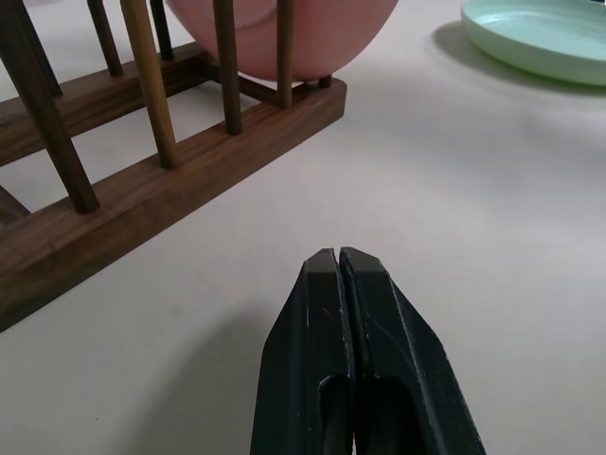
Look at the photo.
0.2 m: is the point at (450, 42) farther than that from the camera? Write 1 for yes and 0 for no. 1
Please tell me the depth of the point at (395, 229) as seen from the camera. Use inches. about 6.5 in
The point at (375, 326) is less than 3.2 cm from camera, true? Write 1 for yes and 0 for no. 0
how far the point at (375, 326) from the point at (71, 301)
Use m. about 0.114 m
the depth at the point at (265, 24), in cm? about 17.8 cm
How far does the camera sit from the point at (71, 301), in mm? about 130 mm
